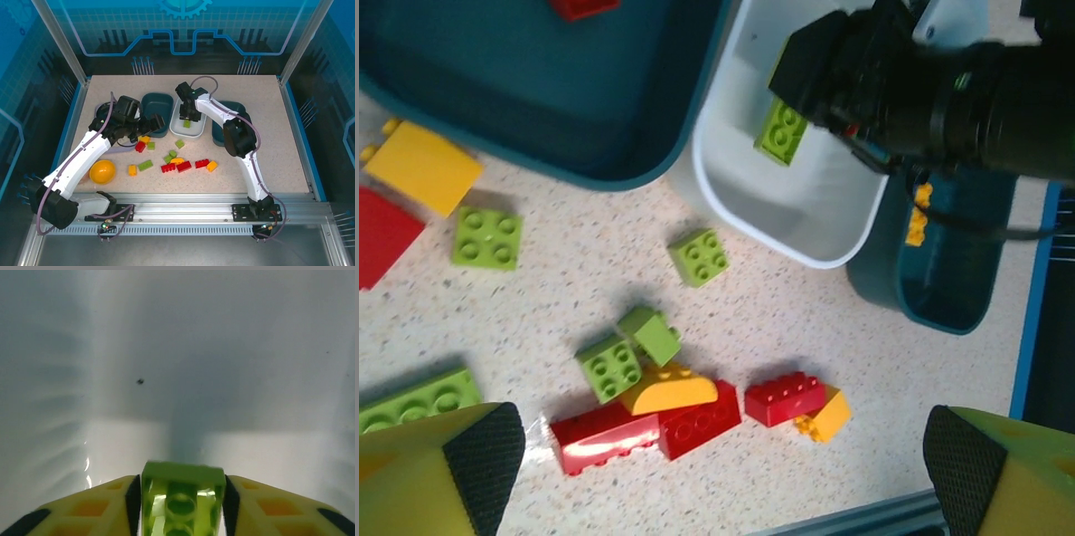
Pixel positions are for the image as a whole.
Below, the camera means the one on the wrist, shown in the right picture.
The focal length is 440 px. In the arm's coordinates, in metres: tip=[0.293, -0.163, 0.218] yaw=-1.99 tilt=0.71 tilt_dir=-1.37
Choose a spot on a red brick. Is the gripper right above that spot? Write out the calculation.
Red brick: pixel (783, 399)
Where the gripper would land: (529, 299)
Error right in the picture ≈ 0.179 m
Error up in the picture ≈ -0.091 m
Picture right, in the arm's axes = (cos(yaw), sin(yaw)) = (cos(-1.99), sin(-1.99)) = (-0.407, -0.913)
Picture up, in the arm's axes = (-sin(yaw), cos(yaw)) = (0.913, -0.407)
Move = error right × picture right + error up × picture up = 0.179 × (-0.407, -0.913) + (-0.091) × (0.913, -0.407) = (-0.156, -0.126) m
Target = tip + move = (0.293, -0.163) + (-0.156, -0.126) = (0.137, -0.289) m
Length of the move = √((-0.156)² + (-0.126)²) = 0.201 m
Lined up (within 0.02 m)? 0.201 ≥ 0.02, so no
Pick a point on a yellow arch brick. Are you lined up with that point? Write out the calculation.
Yellow arch brick: pixel (672, 392)
Where the gripper would land: (529, 299)
Error right in the picture ≈ 0.080 m
Error up in the picture ≈ -0.065 m
Picture right, in the arm's axes = (cos(yaw), sin(yaw)) = (cos(-1.99), sin(-1.99)) = (-0.407, -0.913)
Picture up, in the arm's axes = (-sin(yaw), cos(yaw)) = (0.913, -0.407)
Move = error right × picture right + error up × picture up = 0.080 × (-0.407, -0.913) + (-0.065) × (0.913, -0.407) = (-0.092, -0.047) m
Target = tip + move = (0.293, -0.163) + (-0.092, -0.047) = (0.201, -0.210) m
Length of the move = √((-0.092)² + (-0.047)²) = 0.103 m
Lined up (within 0.02 m)? 0.103 ≥ 0.02, so no
